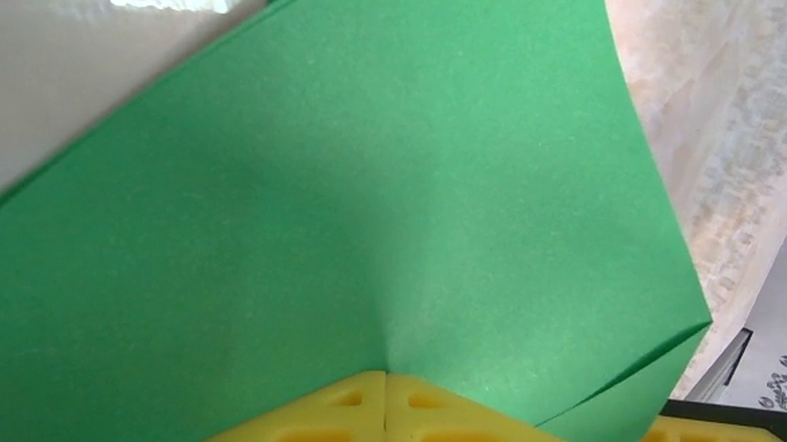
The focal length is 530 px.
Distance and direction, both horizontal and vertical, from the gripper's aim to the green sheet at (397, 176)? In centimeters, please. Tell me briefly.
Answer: Correction is 0.1 centimeters to the right and 4.3 centimeters up.
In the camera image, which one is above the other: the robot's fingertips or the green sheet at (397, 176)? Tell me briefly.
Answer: In the camera image, the green sheet at (397, 176) is above the robot's fingertips.
